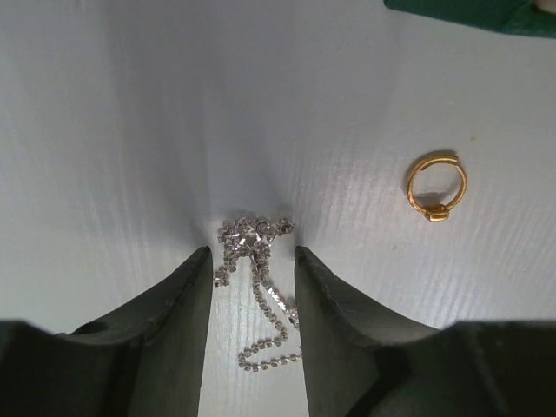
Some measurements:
deeper of the spot at (226, 103) and the spot at (89, 227) = The spot at (89, 227)
the spot at (284, 56) depth from viewpoint = 111 mm
point-to-point distance the spot at (278, 28)–the spot at (89, 227) = 98 mm
